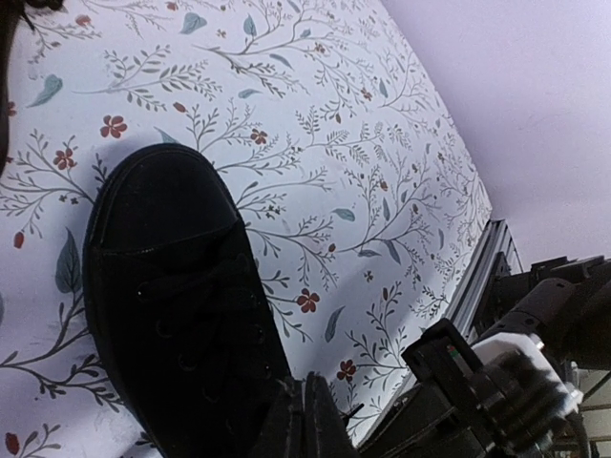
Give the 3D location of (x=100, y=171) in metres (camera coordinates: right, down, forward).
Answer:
(-0.110, -0.029, 0.153)

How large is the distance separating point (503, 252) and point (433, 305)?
0.285 metres

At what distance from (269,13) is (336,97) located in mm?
114

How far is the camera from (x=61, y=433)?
0.103 metres

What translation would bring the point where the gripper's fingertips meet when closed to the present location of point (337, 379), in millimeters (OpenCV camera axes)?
(25, 60, 123)

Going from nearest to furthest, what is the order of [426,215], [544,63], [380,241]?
1. [380,241]
2. [426,215]
3. [544,63]

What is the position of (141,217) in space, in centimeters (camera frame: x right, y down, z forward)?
(-6.6, -0.3, 12.3)

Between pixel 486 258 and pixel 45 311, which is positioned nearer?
pixel 45 311

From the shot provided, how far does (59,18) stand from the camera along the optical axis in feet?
0.484

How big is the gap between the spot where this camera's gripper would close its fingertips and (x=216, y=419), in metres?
0.052

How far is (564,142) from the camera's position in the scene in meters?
0.452

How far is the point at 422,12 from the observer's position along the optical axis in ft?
1.623

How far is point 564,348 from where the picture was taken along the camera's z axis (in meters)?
0.140

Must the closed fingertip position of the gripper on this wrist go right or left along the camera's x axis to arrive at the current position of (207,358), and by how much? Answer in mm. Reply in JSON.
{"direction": "left", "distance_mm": 39}

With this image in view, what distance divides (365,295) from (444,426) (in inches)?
5.35

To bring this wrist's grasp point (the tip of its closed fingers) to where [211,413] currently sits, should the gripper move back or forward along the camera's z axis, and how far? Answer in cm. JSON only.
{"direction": "forward", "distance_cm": 2.2}

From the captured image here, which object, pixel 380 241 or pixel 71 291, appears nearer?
pixel 71 291

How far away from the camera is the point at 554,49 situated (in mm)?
386

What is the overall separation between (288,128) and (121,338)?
19.7cm

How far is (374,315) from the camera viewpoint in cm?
25.8

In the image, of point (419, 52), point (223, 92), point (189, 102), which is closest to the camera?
point (189, 102)

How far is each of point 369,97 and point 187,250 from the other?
299 millimetres

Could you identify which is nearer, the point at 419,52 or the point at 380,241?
the point at 380,241

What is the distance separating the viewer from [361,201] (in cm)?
28.5

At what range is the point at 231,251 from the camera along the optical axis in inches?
5.63

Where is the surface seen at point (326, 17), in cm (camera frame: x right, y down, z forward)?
(2.9, -26.0, 35.2)

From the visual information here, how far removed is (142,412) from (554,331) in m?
0.225
